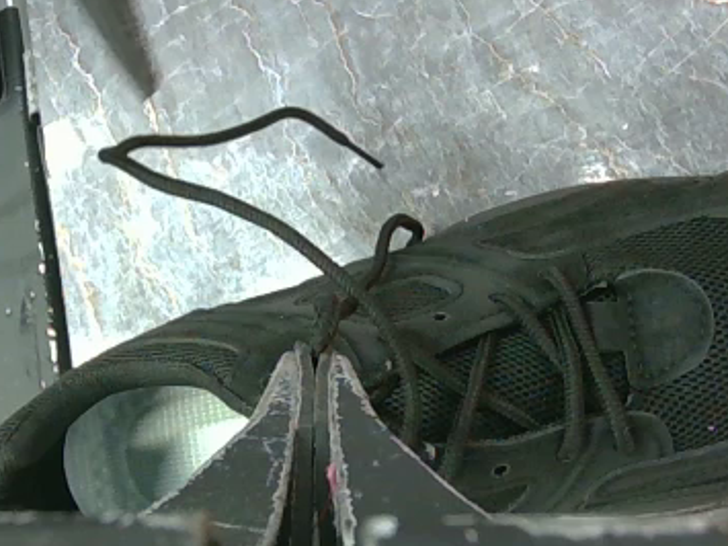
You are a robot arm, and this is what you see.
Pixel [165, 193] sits 13.9 inches from the camera.
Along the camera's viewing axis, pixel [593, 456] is 7.7 inches out.
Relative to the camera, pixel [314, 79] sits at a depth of 13.0 inches.
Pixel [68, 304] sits 14.3 inches from the camera.
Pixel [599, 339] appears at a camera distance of 7.9 inches.
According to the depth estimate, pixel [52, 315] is 14.5 inches from the camera.
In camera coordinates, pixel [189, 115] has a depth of 13.9 inches.
